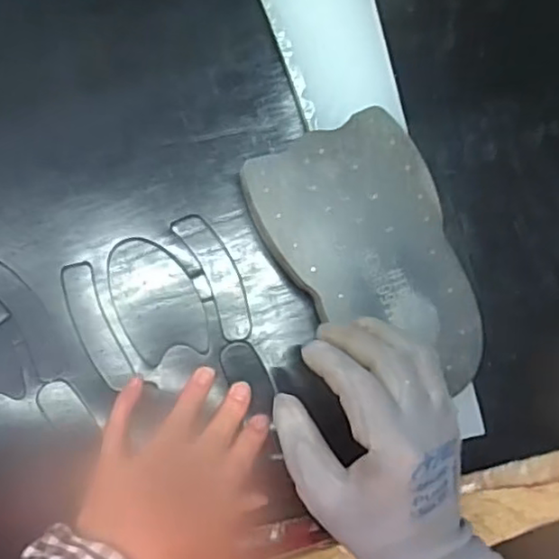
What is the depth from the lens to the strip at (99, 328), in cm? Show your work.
Opposite edges: (69, 264), (120, 389)
True span across the view ≈ 8.9 cm
Span in the image = √((120 - 69)² + (389 - 264)²) = 135 px
Focal length ≈ 620 px
Distance = focal length × true span / span in the image = 620 × 8.9 / 135 = 40.9 cm
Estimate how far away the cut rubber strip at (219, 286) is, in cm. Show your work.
Opposite edges: (187, 215), (248, 339)
True span across the view ≈ 9.3 cm
Span in the image = √((248 - 187)² + (339 - 215)²) = 138 px
Distance = focal length × true span / span in the image = 620 × 9.3 / 138 = 41.8 cm
